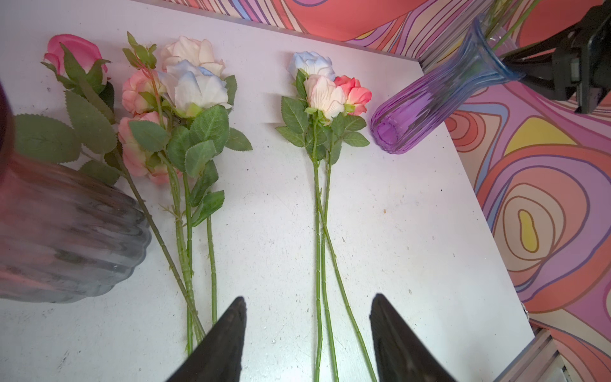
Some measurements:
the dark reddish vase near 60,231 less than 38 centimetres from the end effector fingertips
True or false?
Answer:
true
